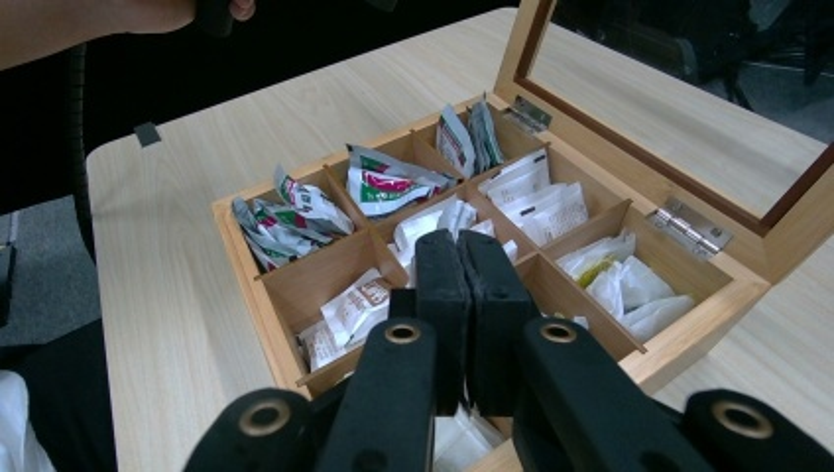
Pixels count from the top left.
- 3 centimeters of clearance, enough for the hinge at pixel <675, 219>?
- Yes.
